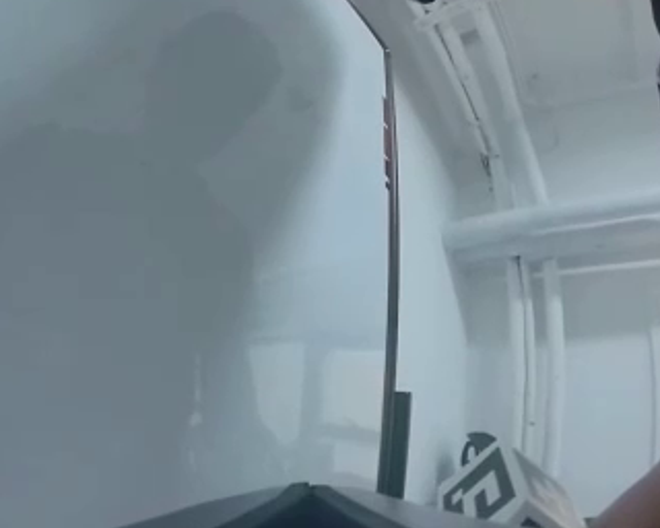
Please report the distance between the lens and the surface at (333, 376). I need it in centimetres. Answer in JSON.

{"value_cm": 23.4}

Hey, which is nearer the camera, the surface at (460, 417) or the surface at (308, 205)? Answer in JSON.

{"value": "surface at (308, 205)"}

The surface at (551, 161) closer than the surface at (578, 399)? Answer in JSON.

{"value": false}

